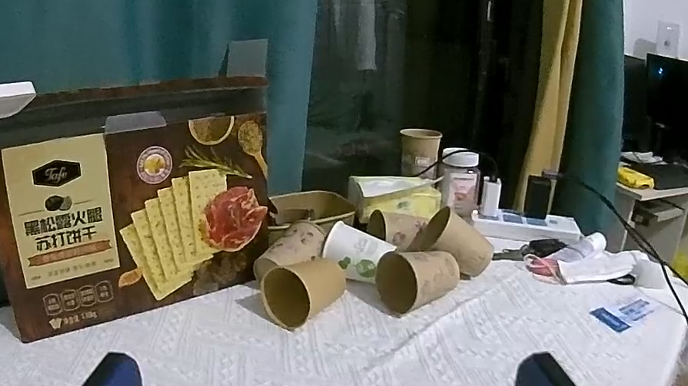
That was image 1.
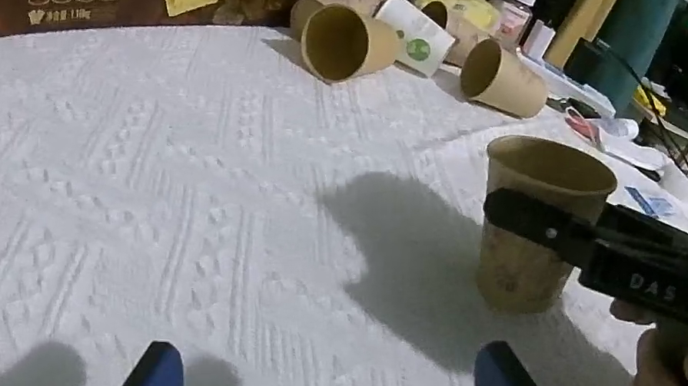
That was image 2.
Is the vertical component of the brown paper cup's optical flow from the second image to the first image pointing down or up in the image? down
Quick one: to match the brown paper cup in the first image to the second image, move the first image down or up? up
